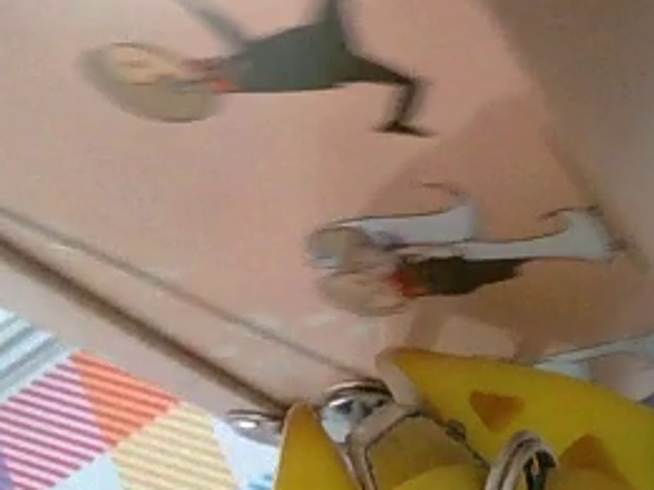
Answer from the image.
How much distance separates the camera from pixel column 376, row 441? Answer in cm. Approx. 11.8 cm
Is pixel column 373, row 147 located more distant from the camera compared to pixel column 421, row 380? No
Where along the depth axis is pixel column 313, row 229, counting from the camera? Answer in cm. Approx. 10.8 cm
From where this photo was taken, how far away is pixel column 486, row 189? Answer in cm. Approx. 10.2 cm
